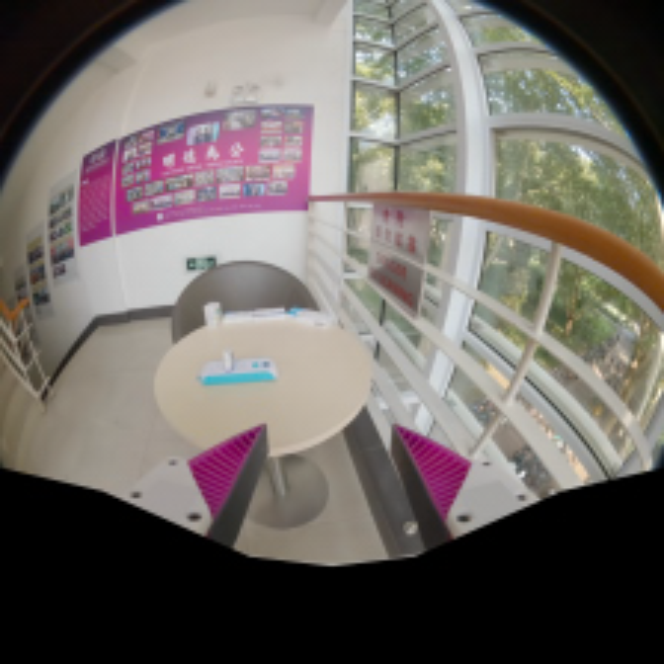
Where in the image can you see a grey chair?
x=244, y=291
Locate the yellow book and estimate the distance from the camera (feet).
The camera can't see the yellow book from here.
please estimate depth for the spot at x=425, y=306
7.5 ft
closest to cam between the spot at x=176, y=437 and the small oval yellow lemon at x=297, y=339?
I'd need a view that shows the small oval yellow lemon, and this one doesn't.
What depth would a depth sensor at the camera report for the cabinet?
This image doesn't seem to have a cabinet in it.
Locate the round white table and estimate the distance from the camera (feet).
x=262, y=401, 1.7 ft
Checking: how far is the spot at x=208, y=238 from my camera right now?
7.6 ft
